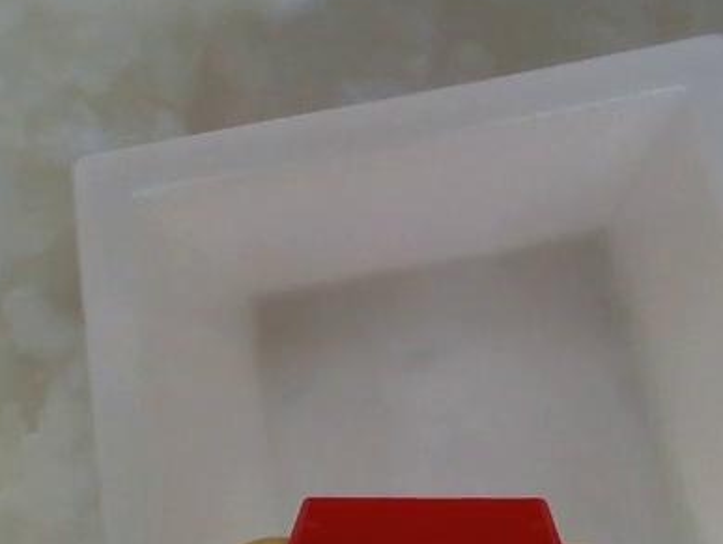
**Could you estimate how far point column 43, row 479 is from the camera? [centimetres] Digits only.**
20.4

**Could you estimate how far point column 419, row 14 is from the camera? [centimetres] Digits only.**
22.5

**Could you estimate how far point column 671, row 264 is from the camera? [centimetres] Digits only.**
14.7

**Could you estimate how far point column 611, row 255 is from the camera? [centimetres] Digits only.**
19.1

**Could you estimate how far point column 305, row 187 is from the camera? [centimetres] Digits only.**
14.0

